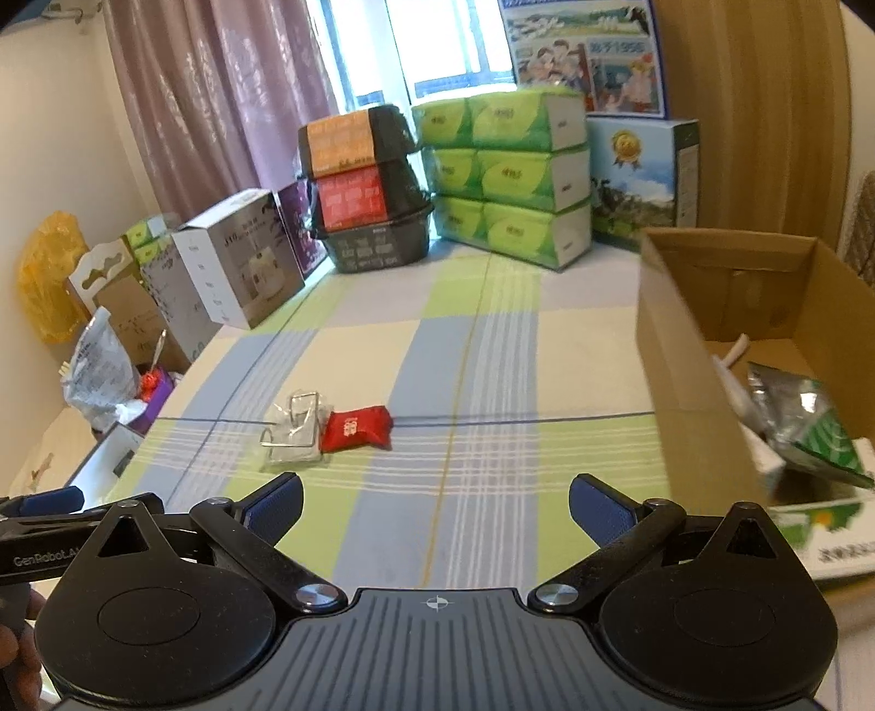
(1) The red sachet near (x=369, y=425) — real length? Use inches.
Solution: 2.6
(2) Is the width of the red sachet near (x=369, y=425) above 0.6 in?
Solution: yes
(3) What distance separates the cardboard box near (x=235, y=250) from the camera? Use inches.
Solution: 21.1
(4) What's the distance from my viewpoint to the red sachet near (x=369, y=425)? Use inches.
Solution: 14.7
